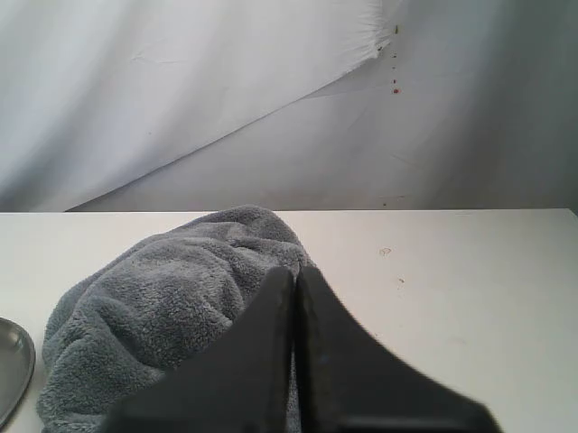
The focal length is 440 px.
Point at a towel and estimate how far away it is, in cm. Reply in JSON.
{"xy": [125, 327], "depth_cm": 34.4}
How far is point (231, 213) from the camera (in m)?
0.54
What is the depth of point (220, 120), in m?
1.00
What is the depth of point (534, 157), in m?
0.96
